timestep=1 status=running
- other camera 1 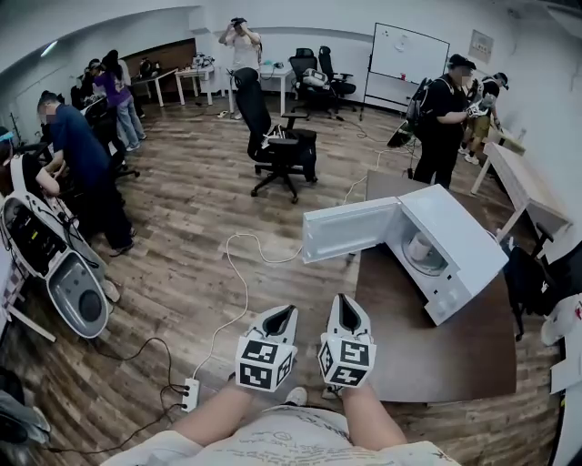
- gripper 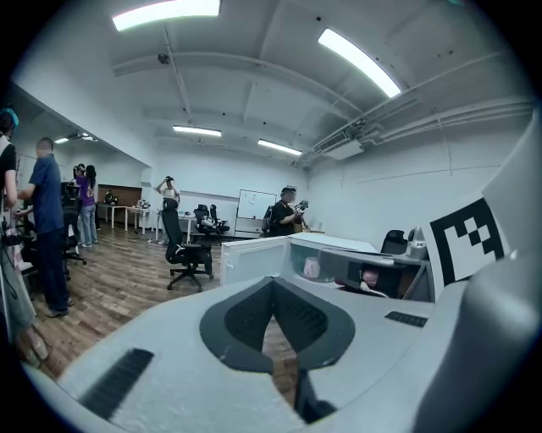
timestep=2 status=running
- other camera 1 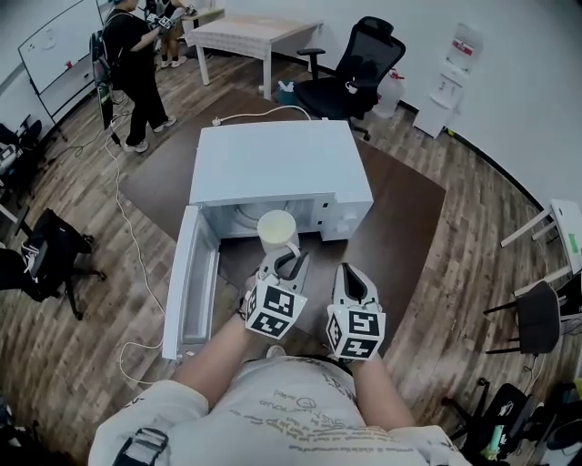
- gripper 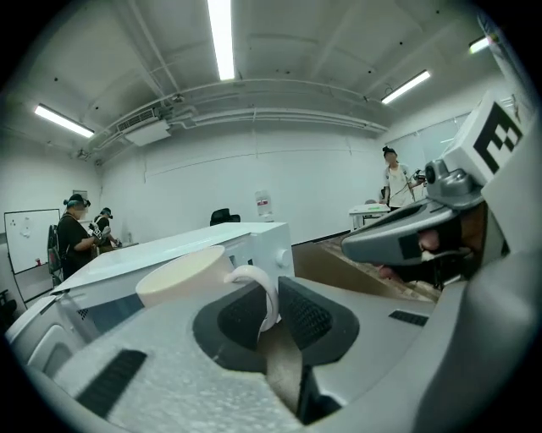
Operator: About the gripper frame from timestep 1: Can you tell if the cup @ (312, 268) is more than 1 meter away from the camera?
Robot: No.
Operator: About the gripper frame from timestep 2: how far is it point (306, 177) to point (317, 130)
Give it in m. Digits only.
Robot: 1.31
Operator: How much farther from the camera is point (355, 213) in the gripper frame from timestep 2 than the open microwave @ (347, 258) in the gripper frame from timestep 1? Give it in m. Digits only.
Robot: 1.49
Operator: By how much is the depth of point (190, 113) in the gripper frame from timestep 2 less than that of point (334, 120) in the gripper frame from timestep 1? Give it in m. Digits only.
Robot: 0.71
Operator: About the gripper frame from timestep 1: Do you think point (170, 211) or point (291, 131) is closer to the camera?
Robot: point (170, 211)
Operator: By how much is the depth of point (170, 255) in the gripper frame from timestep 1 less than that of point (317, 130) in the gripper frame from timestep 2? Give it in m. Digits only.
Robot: 1.43
